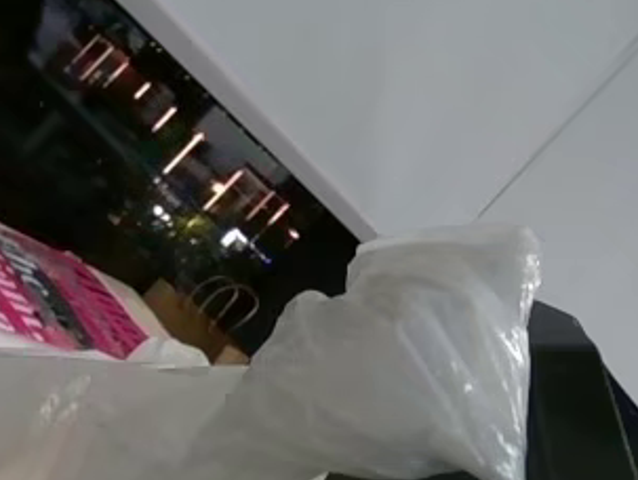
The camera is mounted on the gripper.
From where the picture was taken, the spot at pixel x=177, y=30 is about 94 cm away.
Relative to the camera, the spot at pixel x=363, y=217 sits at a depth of 127 cm.
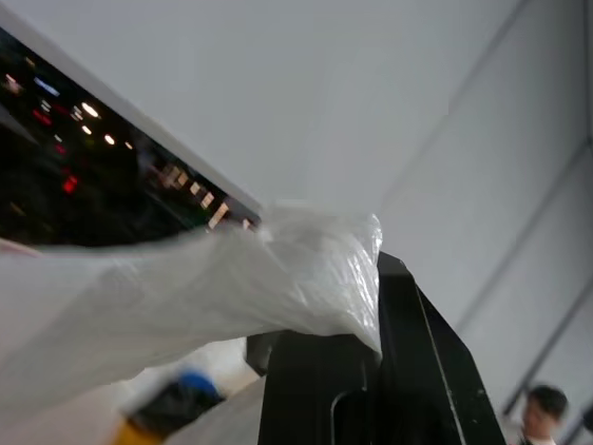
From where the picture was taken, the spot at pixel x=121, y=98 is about 75 cm away.
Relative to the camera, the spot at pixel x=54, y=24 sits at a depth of 64 cm.
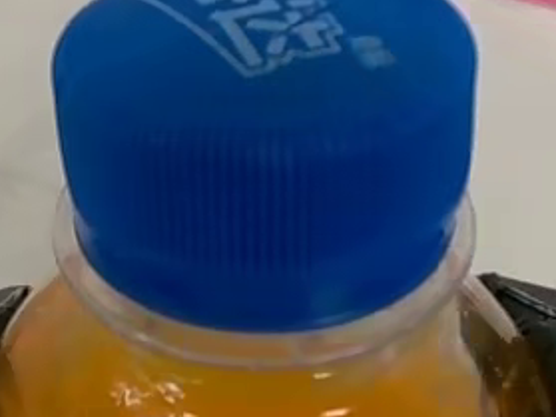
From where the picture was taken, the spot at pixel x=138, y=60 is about 6 cm away.
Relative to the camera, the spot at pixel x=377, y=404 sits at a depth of 7 cm.
